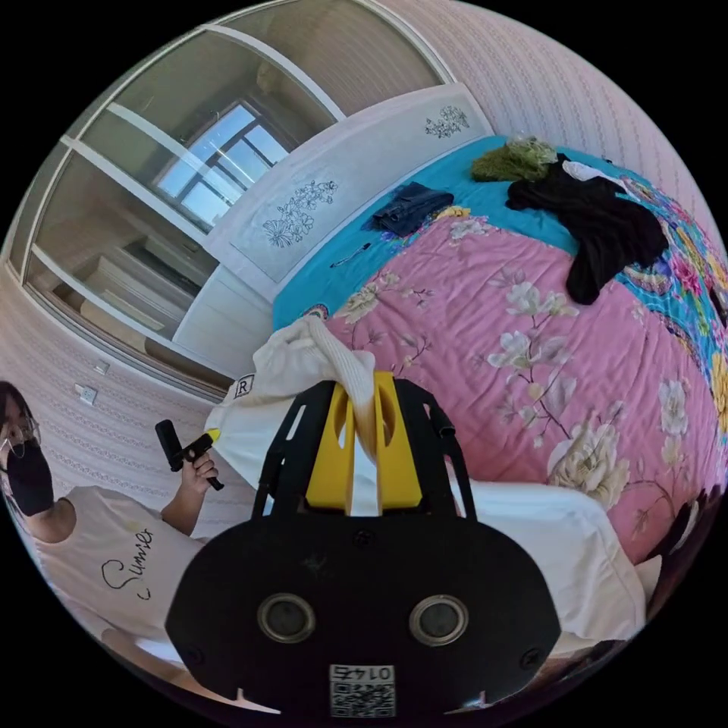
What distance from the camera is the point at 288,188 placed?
0.643 metres

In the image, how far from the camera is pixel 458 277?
0.432 metres

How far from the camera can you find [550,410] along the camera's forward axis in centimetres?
25.4

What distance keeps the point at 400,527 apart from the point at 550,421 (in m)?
0.347

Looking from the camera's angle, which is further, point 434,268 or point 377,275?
point 377,275

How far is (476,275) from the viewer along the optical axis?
40.6cm

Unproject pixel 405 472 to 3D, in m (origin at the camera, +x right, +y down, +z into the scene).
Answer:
(0.014, 0.034, 0.067)

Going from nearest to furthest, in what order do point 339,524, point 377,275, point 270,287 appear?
point 339,524 → point 377,275 → point 270,287

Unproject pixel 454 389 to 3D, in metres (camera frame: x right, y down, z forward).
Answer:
(0.159, 0.030, 0.350)

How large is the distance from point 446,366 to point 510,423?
0.151m

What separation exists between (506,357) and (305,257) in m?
0.890

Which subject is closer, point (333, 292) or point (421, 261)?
point (421, 261)

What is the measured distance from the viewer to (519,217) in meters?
0.395

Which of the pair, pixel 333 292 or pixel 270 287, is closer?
pixel 333 292

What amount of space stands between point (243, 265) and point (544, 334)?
105.4cm

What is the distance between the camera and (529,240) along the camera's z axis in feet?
1.169

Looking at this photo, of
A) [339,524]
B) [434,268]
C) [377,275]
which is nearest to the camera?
[339,524]

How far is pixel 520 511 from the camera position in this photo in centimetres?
21.6

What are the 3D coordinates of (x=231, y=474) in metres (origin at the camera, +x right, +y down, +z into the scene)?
(-0.769, 0.595, 1.018)

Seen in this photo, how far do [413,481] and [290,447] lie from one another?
4.6 centimetres

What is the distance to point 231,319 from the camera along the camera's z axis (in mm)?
1011

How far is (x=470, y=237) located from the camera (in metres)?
0.454

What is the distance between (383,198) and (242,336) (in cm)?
102.7
